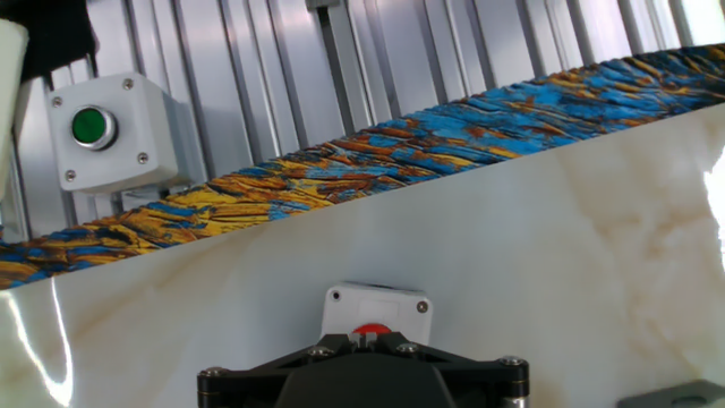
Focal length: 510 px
From this photo, how wide is the green button? Roughly 24 millimeters
Tell me the distance from the viewpoint to the green button. Roughly 345 millimeters
